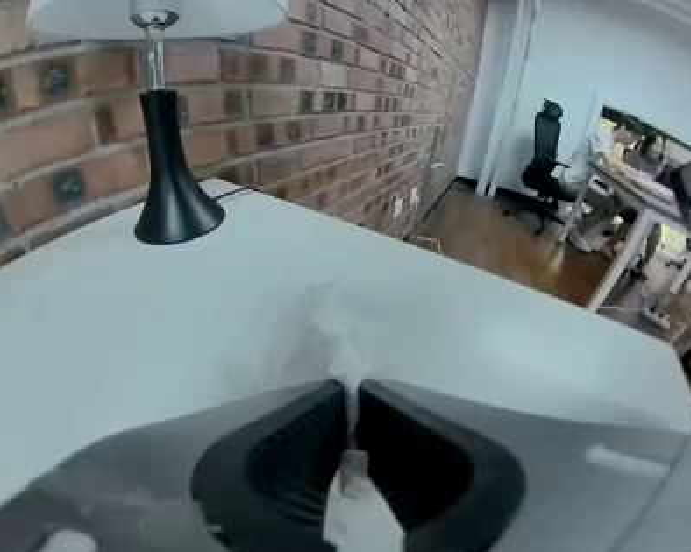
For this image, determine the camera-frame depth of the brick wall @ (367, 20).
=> roughly 49 cm
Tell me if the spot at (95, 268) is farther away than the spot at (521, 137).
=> no
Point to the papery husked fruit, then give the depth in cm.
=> I can't find the papery husked fruit in this picture.
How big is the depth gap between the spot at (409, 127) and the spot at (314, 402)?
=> roughly 90 cm
